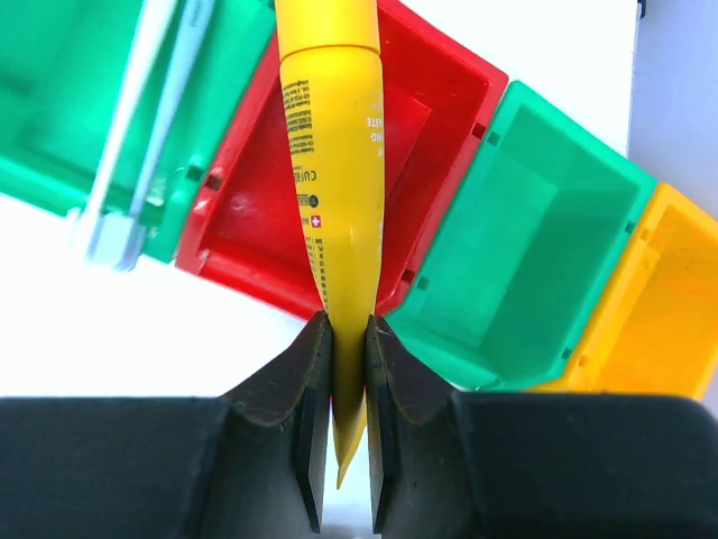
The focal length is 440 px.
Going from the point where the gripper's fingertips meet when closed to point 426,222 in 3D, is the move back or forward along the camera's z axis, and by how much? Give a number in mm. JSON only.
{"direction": "forward", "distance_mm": 93}

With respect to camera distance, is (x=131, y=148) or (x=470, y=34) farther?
(x=470, y=34)

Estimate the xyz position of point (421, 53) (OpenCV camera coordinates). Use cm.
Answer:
(3.5, -11.8, 24.1)

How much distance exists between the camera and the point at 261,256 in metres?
0.285

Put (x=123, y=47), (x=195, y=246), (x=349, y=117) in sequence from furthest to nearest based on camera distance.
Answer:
(x=123, y=47), (x=195, y=246), (x=349, y=117)

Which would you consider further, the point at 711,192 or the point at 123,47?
the point at 711,192

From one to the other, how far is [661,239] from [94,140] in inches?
14.68

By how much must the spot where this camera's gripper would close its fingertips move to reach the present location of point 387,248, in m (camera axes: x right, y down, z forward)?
(0.022, -0.031, 0.124)

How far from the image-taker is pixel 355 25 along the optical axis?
0.114 m

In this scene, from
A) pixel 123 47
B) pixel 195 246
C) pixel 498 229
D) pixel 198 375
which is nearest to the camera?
pixel 195 246

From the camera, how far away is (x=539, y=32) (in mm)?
325

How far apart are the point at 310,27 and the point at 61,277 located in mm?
242

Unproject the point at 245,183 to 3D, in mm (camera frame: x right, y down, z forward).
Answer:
(-72, -55, 286)

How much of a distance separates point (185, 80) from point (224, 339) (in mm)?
165

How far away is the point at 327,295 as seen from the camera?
13.0cm

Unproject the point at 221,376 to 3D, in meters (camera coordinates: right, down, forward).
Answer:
(-0.094, 0.075, 0.306)

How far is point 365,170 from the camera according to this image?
0.121 meters

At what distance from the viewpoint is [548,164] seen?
0.308 m

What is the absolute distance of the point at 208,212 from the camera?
0.703 feet

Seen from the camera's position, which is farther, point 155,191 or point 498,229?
point 498,229

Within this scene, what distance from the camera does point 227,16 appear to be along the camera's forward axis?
0.866 feet

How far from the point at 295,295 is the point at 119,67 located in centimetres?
17.0

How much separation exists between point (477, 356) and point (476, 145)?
16.1 centimetres

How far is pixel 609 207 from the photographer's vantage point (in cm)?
29.1

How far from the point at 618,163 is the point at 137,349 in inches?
12.88

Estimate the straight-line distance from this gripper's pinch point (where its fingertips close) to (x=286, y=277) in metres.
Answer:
0.126

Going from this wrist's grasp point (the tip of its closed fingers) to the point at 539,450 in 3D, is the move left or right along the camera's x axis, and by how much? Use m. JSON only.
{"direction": "right", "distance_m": 0.016}
